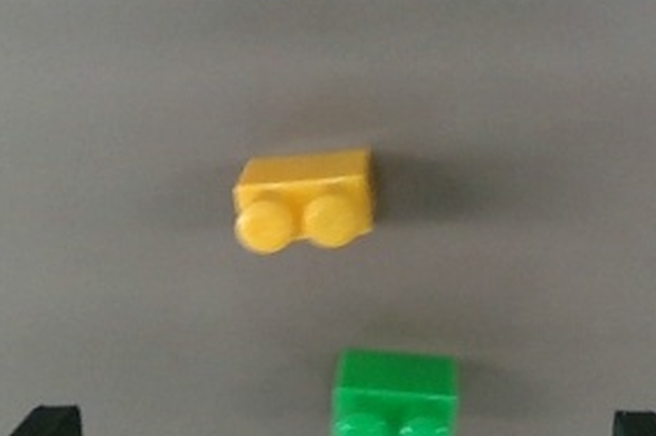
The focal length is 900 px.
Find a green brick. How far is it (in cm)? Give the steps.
Position in the image: (392, 395)
Opposite edges: (332, 401), (457, 410)
Apparent span = √((457 − 332)² + (410 − 401)²) = 125 px
True span ≈ 6.5 cm
Distance = focal length × true span / apparent span = 900 × 6.5 / 125 = 46.8 cm
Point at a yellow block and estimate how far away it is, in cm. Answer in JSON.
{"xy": [316, 198], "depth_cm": 42.6}
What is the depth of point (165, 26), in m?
0.447
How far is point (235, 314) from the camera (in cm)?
49.4
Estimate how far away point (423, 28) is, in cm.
44.7
